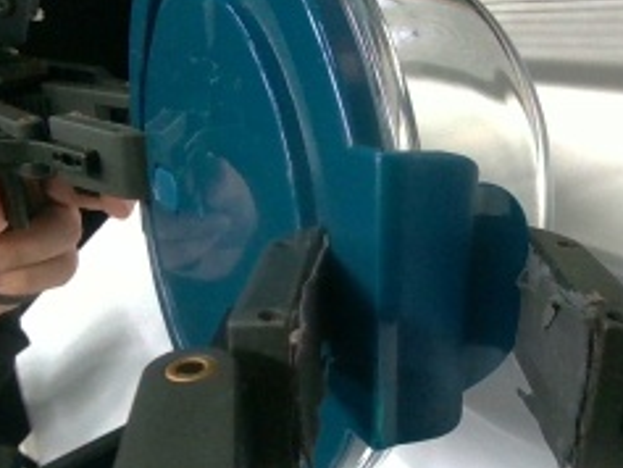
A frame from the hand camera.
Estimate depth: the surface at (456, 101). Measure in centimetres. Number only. 11.0
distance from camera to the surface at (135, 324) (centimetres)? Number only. 41.5
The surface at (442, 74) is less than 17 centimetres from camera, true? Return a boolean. True
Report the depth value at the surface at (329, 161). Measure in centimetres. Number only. 8.9
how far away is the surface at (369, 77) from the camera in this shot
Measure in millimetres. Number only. 86
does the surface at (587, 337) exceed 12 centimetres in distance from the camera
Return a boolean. False
